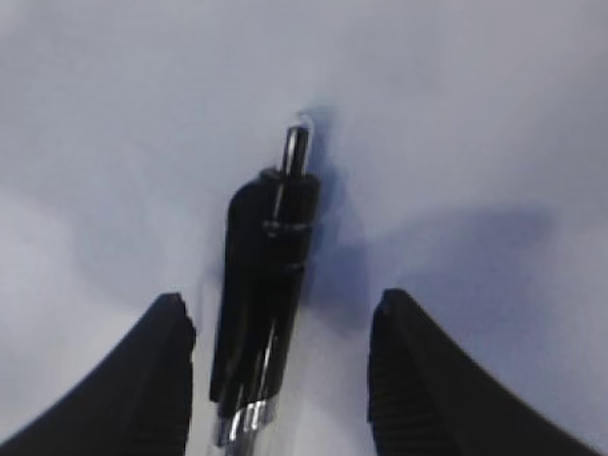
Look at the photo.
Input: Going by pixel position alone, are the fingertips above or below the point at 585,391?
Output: above
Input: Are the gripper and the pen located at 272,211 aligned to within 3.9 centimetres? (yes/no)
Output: yes
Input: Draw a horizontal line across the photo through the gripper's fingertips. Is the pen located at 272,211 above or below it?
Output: above
